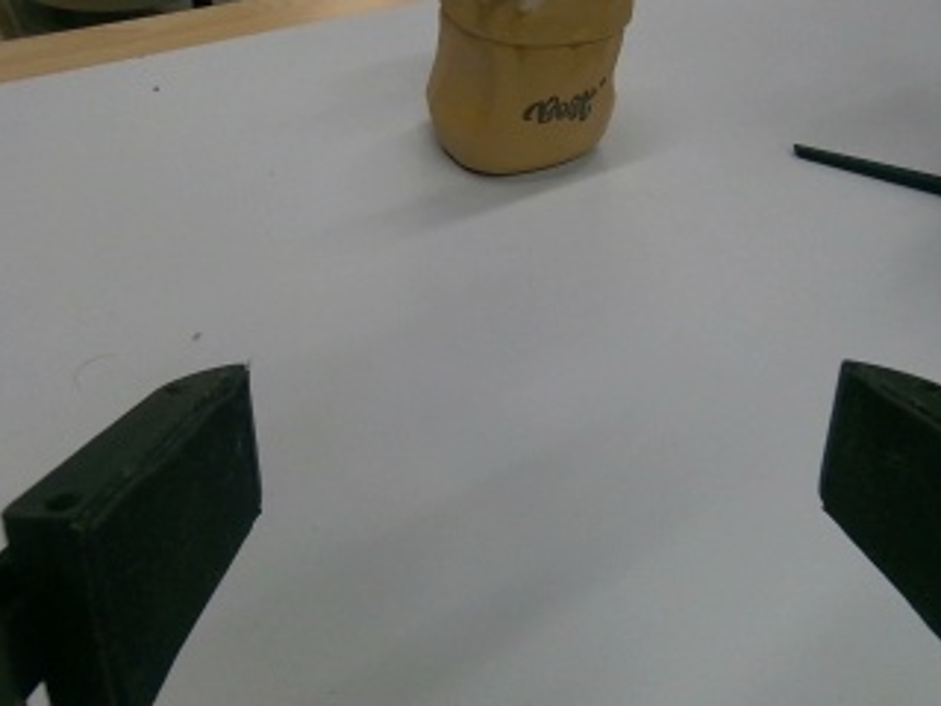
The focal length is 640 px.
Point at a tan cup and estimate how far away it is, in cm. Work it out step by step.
Pixel: (521, 95)
Opposite edges: (430, 86), (613, 86)
Size in pixels = 613 − 430 = 183 px
Real size ≈ 7.8 cm
Distance = focal length × real size ÷ size in pixels = 640 × 7.8 ÷ 183 = 27.3 cm
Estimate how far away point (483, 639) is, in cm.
16.2
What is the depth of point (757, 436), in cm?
20.5
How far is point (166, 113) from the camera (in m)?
0.307
